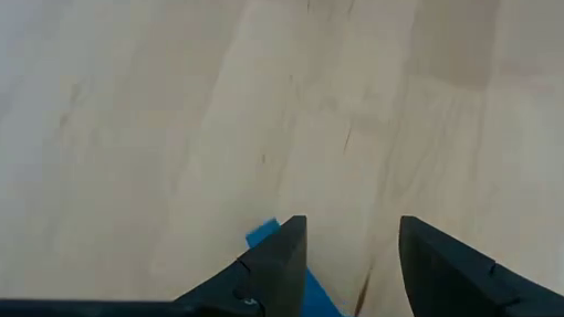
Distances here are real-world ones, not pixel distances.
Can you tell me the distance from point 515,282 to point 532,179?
5.26 inches

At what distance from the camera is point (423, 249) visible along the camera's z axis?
8.5cm

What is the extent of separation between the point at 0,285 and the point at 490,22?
27.2 centimetres

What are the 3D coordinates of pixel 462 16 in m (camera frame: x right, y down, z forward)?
(0.102, -0.080, 0.195)

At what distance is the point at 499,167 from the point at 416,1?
102mm

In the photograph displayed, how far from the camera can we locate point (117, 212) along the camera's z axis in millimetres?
166

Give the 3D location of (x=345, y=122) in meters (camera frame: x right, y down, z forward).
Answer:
(0.032, -0.018, 0.178)

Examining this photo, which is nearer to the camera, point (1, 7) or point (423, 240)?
point (423, 240)

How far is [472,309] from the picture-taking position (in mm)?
64

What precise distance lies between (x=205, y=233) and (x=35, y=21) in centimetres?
14.1

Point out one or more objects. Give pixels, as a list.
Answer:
- blue band (313, 312)

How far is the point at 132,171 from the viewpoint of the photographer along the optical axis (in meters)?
0.172

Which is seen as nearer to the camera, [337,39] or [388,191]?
[388,191]

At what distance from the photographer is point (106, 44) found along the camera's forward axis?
19.0cm

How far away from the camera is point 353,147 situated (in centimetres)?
17.4

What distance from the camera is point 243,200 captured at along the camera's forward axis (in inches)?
6.59

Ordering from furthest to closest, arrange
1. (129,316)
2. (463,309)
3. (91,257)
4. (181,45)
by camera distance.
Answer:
(181,45) > (91,257) > (463,309) > (129,316)

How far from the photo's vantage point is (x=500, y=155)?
17.3 centimetres
